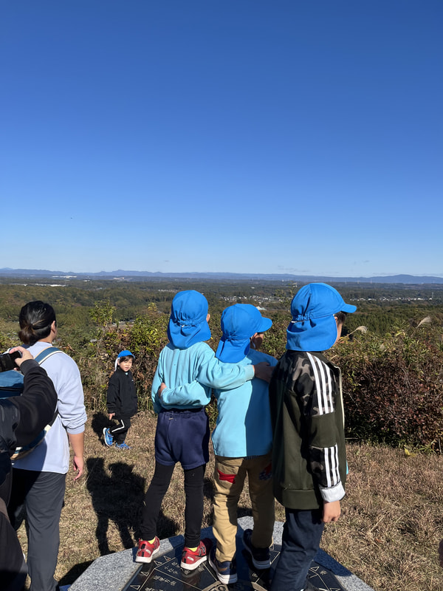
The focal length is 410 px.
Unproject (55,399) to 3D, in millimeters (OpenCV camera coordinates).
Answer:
(-747, 465, 1831)

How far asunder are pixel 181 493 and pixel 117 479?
0.92m

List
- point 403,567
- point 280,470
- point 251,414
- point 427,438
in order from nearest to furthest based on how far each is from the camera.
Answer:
point 280,470 < point 251,414 < point 403,567 < point 427,438

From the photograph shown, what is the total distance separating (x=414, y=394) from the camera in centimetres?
500

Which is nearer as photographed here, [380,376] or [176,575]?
[176,575]

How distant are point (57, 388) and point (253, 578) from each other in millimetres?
1765

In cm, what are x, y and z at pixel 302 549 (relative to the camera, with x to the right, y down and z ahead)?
(42, 132, 212)

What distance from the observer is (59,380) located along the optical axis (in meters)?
2.44

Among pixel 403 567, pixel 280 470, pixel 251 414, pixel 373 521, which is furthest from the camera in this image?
pixel 373 521

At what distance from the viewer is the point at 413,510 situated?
377 centimetres

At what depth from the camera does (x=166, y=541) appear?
304cm

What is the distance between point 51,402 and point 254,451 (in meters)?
1.27

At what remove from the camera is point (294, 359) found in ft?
6.97

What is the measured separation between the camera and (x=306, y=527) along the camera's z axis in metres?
2.10

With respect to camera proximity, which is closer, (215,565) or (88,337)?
(215,565)

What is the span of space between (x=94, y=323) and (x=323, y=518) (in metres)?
6.21

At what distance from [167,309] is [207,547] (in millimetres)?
5649

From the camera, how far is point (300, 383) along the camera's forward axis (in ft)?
6.71

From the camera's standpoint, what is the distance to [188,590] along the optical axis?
2.52m

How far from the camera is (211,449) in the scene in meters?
5.54

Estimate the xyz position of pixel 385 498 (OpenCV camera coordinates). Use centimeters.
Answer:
(160, 199, 400)

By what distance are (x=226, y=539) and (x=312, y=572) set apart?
0.68m

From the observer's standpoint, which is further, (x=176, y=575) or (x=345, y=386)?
(x=345, y=386)
